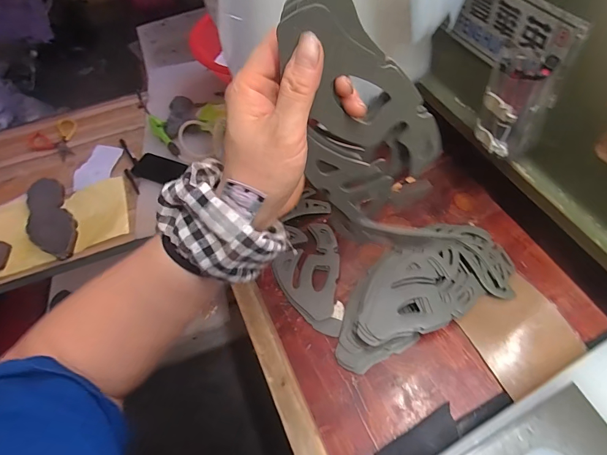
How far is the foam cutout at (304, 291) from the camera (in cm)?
53.9
